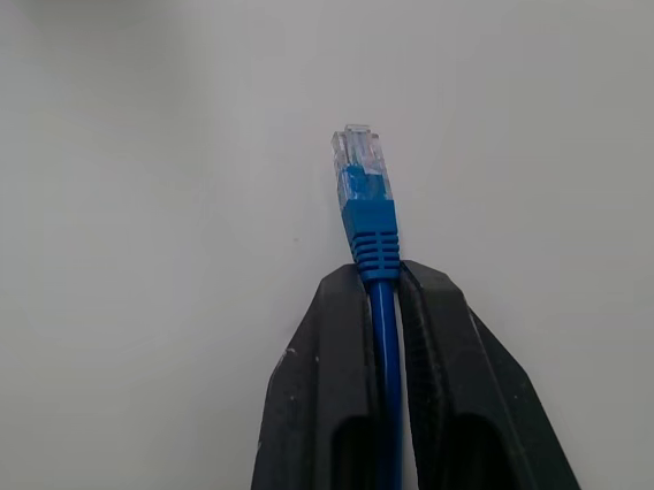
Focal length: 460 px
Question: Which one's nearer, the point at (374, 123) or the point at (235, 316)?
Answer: the point at (235, 316)

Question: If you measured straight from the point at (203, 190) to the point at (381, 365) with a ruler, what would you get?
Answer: 6.2 cm

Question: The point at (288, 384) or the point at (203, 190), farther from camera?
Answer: the point at (203, 190)

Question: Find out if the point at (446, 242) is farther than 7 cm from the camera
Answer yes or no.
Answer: yes

